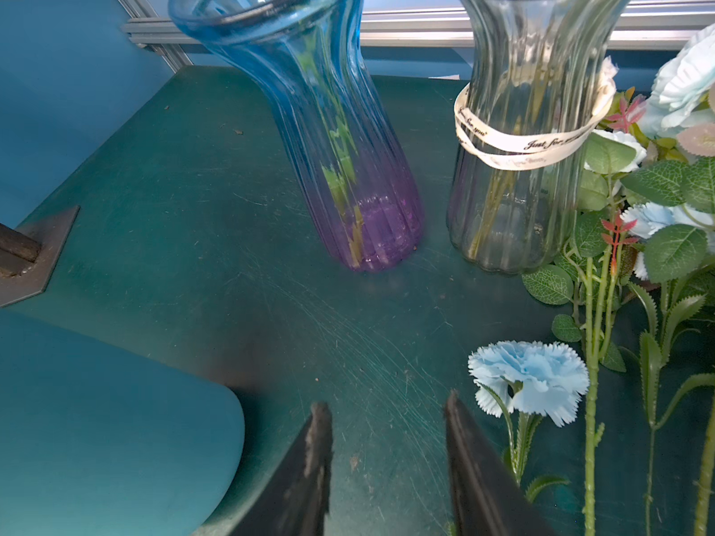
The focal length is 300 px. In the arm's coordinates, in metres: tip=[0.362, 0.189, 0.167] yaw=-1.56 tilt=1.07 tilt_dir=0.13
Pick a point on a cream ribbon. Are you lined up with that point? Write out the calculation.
Cream ribbon: pixel (538, 151)
Where the gripper would land, going straight down: (425, 453)
Gap right in the picture ≈ 0.084 m
Gap up in the picture ≈ 0.130 m
Picture right, in the arm's axes = (cos(yaw), sin(yaw)) = (cos(-1.56), sin(-1.56)) = (0.011, -1.000)
Picture up, in the arm's axes = (-sin(yaw), cos(yaw)) = (1.000, 0.011)
Move = gap right × picture right + gap up × picture up = 0.084 × (0.011, -1.000) + 0.130 × (1.000, 0.011) = (0.131, -0.083) m
Target = tip + move = (0.362, 0.189) + (0.131, -0.083) = (0.493, 0.106) m
Distance to move = √(0.131² + (-0.083)²) = 0.155 m
Lined up (within 0.02 m)? 0.155 ≥ 0.02, so no
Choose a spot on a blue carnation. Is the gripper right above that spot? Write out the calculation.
Blue carnation: pixel (538, 378)
Where the gripper would land, going straight down: (425, 453)
Gap right in the picture ≈ 0.077 m
Gap up in the picture ≈ 0.036 m
Picture right, in the arm's axes = (cos(yaw), sin(yaw)) = (cos(-1.56), sin(-1.56)) = (0.011, -1.000)
Picture up, in the arm's axes = (-sin(yaw), cos(yaw)) = (1.000, 0.011)
Move = gap right × picture right + gap up × picture up = 0.077 × (0.011, -1.000) + 0.036 × (1.000, 0.011) = (0.037, -0.077) m
Target = tip + move = (0.362, 0.189) + (0.037, -0.077) = (0.399, 0.112) m
Distance to move = √(0.037² + (-0.077)²) = 0.085 m
Lined up (within 0.02 m)? 0.085 ≥ 0.02, so no
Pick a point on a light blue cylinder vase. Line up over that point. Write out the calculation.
Light blue cylinder vase: pixel (97, 441)
Where the gripper would land, going straight down: (425, 453)
Gap right in the picture ≈ -0.142 m
Gap up in the picture ≈ -0.002 m
Picture right, in the arm's axes = (cos(yaw), sin(yaw)) = (cos(-1.56), sin(-1.56)) = (0.011, -1.000)
Picture up, in the arm's axes = (-sin(yaw), cos(yaw)) = (1.000, 0.011)
Move = gap right × picture right + gap up × picture up = -0.142 × (0.011, -1.000) + (-0.002) × (1.000, 0.011) = (-0.004, 0.142) m
Target = tip + move = (0.362, 0.189) + (-0.004, 0.142) = (0.358, 0.331) m
Distance to move = √((-0.004)² + 0.142²) = 0.142 m
Lined up already (within 0.02 m)? 0.142 ≥ 0.02, so no
